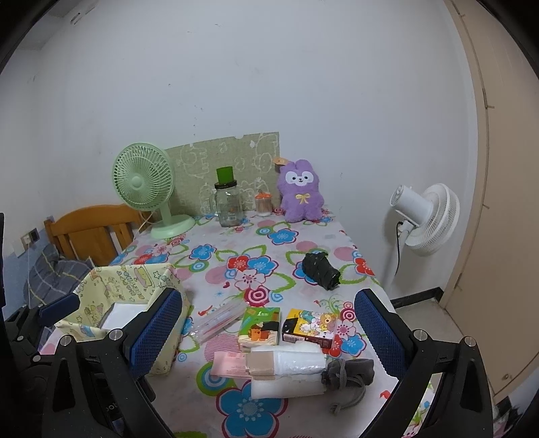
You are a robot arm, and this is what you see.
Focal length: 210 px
1. Estimate the true distance between the white floor fan at (431, 213) and the purple plush bunny at (302, 202). (Unit: millimetres)
Around 480 mm, point to point.
2. In this image, is the purple plush bunny at (302, 202) narrower than 180 mm? Write 1 for yes and 0 for no.
1
3. Depth reading at the purple plush bunny at (302, 202)? (Unit: millimetres)
629 mm, roughly.
